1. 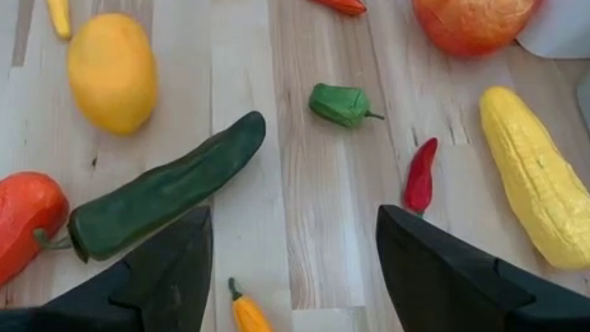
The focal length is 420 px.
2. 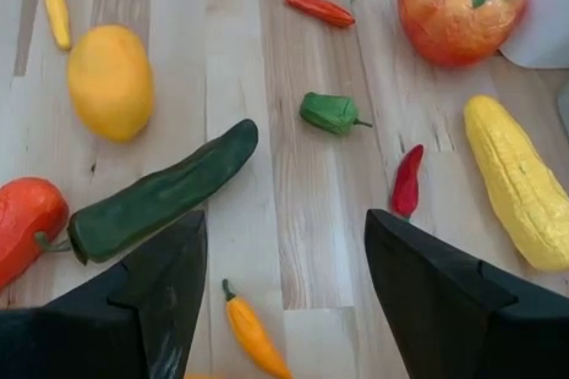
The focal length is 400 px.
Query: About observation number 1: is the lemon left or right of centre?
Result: Left
